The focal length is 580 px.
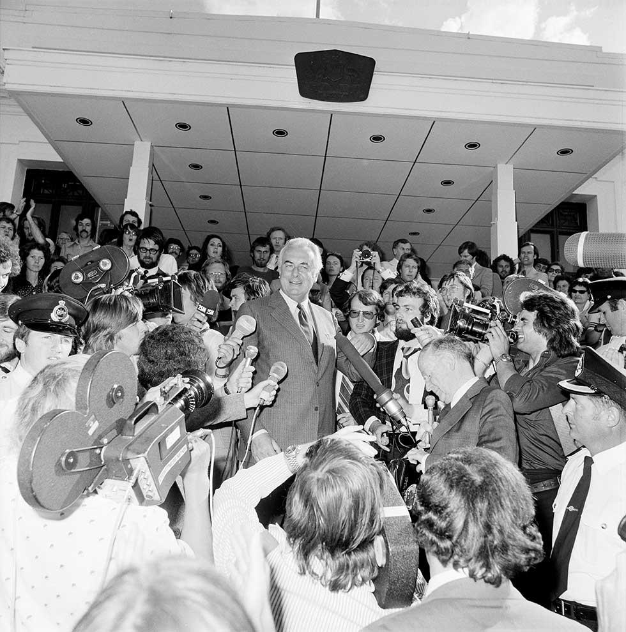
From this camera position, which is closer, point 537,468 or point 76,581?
point 76,581

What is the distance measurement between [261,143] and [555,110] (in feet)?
8.96

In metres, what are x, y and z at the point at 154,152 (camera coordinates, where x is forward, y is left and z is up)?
(5.96, 1.63, 1.67)

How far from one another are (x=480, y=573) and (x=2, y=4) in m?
6.94

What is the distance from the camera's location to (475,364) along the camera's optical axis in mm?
2473

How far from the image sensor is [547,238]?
8.23 meters

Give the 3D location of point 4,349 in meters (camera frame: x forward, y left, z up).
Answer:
(2.50, 1.33, -0.14)

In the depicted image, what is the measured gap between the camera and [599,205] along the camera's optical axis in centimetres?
787

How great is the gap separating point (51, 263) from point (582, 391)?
13.9ft

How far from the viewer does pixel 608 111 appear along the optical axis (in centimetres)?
525

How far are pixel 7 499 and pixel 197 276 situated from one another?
225cm

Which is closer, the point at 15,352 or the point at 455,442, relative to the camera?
the point at 455,442

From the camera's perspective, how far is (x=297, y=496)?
3.87ft

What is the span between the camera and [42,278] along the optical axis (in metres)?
4.58

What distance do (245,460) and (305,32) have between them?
458 centimetres

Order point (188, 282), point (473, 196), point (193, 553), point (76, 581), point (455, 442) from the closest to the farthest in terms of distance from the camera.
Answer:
point (76, 581), point (193, 553), point (455, 442), point (188, 282), point (473, 196)

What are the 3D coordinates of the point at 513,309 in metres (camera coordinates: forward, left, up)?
(2.76, -0.95, 0.03)

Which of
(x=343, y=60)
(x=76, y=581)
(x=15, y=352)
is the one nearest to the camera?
(x=76, y=581)

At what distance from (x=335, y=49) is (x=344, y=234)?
118 inches

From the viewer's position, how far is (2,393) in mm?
2072

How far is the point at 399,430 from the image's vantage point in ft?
7.91

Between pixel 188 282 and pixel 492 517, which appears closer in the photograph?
pixel 492 517

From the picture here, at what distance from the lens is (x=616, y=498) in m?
1.66
